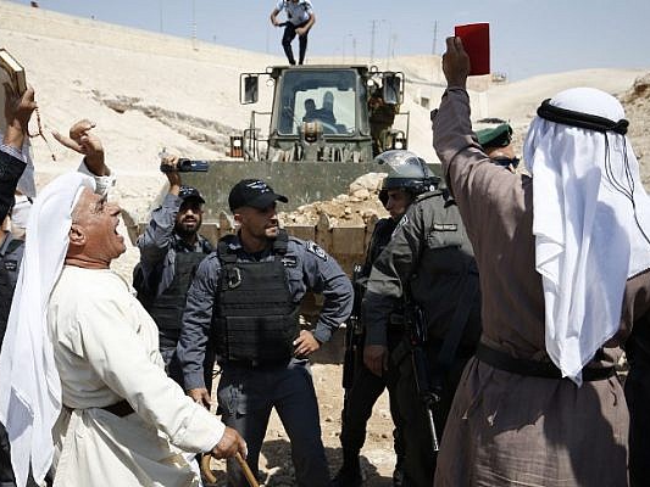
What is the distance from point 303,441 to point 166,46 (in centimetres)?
3707

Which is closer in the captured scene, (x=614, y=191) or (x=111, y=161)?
(x=614, y=191)

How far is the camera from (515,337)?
1870 millimetres

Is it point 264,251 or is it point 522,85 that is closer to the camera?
point 264,251

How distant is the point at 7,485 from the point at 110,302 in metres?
2.16

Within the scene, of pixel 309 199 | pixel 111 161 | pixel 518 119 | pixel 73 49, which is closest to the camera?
pixel 309 199

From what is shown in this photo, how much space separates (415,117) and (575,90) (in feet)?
130

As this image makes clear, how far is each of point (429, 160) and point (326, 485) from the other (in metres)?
29.2

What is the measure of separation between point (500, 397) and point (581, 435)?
221 millimetres

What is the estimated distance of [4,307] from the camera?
141 inches

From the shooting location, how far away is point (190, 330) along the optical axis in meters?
3.28

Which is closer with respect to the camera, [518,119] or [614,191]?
[614,191]

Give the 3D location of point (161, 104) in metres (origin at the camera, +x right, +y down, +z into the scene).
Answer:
(-6.39, -5.46, 27.76)

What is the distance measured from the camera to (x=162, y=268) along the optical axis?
394 centimetres

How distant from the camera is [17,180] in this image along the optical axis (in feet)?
8.01

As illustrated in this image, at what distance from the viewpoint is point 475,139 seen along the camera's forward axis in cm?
206

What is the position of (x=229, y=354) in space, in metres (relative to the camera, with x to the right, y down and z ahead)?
(-0.44, 0.52, 3.31)

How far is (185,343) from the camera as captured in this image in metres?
3.27

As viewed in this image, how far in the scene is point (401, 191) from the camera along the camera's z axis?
362cm

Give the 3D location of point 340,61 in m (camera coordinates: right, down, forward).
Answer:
(1.19, -13.75, 53.40)

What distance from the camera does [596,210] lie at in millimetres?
1699

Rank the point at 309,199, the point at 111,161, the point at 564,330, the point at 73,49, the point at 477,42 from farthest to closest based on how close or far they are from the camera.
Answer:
the point at 73,49 > the point at 111,161 > the point at 309,199 > the point at 477,42 > the point at 564,330

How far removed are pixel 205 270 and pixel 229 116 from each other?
88.5 ft
